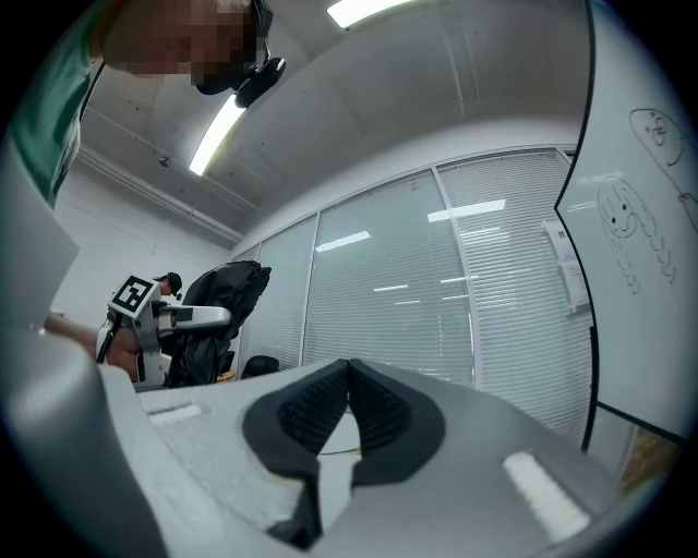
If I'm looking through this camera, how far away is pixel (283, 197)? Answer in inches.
92.4 inches

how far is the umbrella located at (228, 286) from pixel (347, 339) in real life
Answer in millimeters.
886 millimeters

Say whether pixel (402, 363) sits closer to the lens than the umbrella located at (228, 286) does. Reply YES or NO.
NO

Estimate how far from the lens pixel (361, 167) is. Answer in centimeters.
156.3 centimeters

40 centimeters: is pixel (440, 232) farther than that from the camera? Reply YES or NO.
YES

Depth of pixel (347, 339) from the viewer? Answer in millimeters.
1007 millimeters

